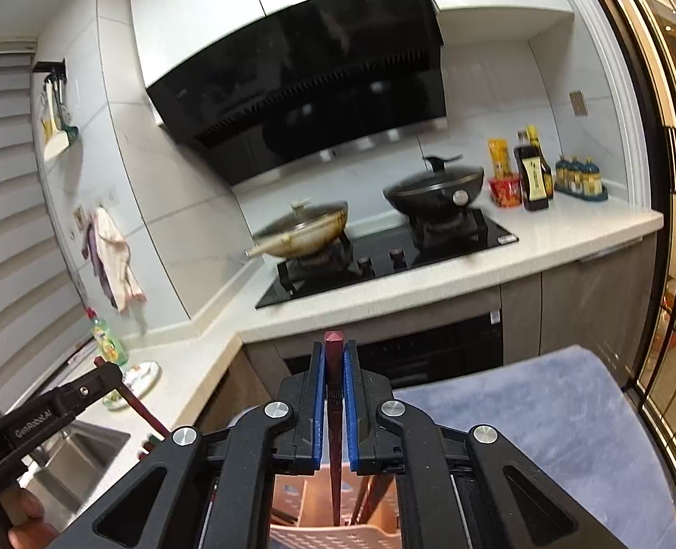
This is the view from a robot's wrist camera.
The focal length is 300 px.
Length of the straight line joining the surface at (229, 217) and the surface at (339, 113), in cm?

Close to 58.3 cm.

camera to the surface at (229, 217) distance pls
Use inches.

It's roughly 44.1 in from the lens.

